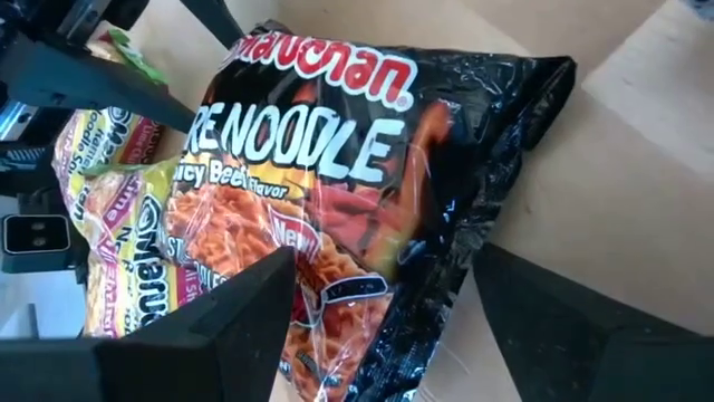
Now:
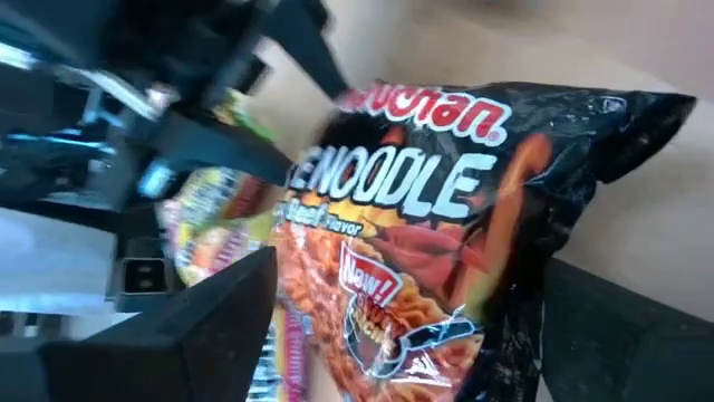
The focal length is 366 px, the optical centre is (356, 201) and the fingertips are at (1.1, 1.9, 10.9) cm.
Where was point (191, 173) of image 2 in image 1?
[70, 116]
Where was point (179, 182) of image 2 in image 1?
[48, 123]
